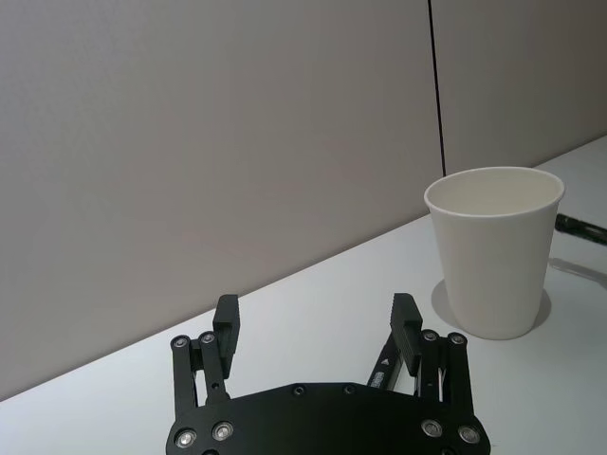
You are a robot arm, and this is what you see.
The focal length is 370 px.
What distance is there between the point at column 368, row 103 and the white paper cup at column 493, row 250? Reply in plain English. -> Around 23.9 cm, point to point.
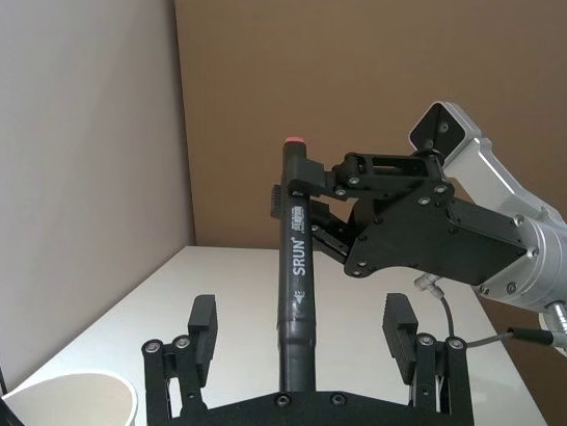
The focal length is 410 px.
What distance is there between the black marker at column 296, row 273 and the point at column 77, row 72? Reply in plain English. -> Around 46.2 cm, point to point.
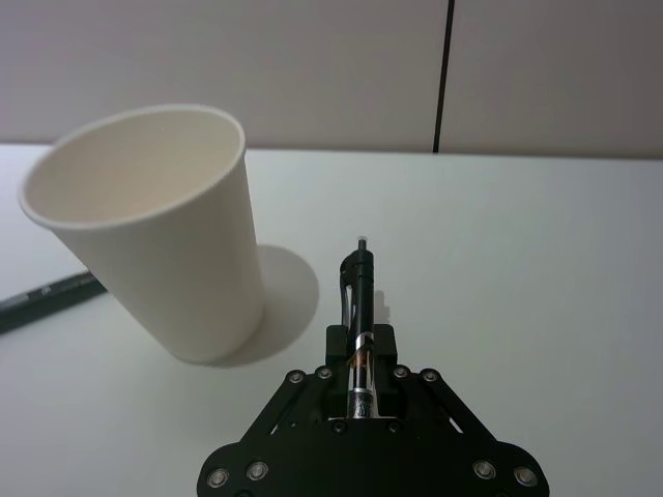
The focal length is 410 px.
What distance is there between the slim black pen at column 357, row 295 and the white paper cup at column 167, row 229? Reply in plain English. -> Around 8.0 cm, point to point.
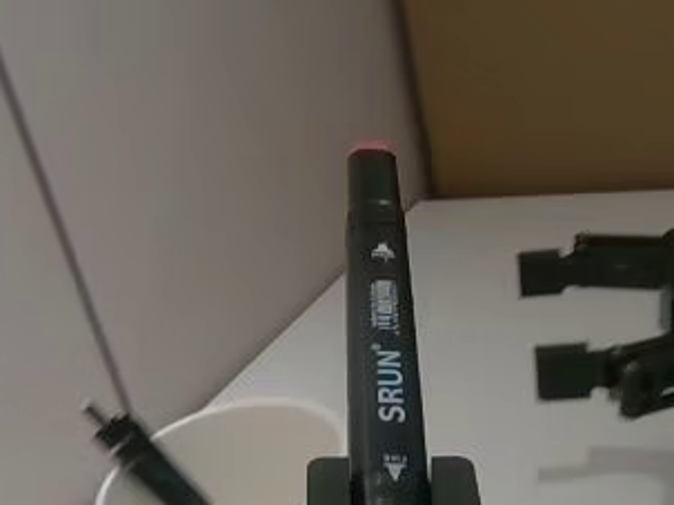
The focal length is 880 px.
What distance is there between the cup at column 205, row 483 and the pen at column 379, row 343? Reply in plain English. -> Around 17.6 cm, point to point.
